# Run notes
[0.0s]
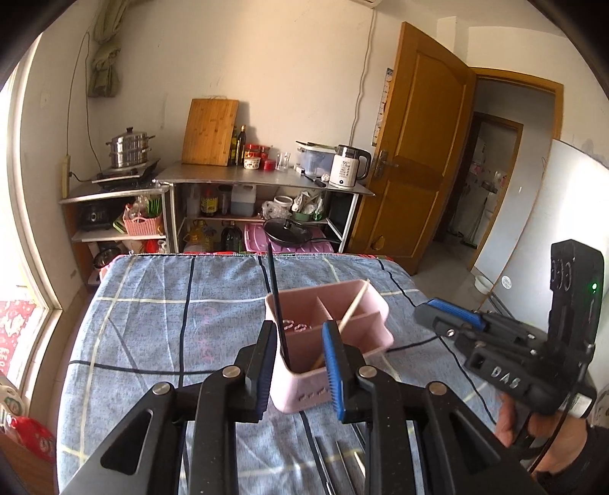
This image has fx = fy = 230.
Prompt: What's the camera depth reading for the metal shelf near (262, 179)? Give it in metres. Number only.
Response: 1.160

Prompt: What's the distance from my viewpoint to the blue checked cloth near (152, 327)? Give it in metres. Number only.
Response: 0.331

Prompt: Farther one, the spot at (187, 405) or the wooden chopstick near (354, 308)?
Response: wooden chopstick near (354, 308)

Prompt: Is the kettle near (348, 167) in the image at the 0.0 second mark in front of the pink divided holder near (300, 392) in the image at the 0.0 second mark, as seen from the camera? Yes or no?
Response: No

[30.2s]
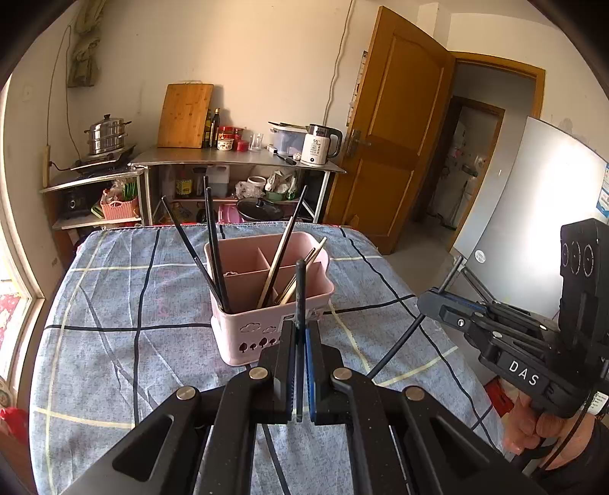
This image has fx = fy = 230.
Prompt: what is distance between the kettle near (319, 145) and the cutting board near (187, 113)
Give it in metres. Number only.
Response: 0.856

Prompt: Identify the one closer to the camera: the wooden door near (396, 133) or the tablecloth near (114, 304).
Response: tablecloth

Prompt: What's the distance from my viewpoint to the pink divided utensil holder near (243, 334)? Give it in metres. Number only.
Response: 0.260

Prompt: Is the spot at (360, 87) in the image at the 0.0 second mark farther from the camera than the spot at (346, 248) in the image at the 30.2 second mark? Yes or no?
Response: Yes

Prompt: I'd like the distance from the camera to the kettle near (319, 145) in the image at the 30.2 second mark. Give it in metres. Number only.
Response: 1.145

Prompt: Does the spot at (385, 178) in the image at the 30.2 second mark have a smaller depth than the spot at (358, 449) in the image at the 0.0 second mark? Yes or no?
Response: No

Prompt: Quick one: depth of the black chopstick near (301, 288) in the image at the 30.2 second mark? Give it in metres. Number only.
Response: 0.139

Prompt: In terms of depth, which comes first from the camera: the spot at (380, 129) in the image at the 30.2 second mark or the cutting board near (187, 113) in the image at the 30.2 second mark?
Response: cutting board near (187, 113) in the image at the 30.2 second mark

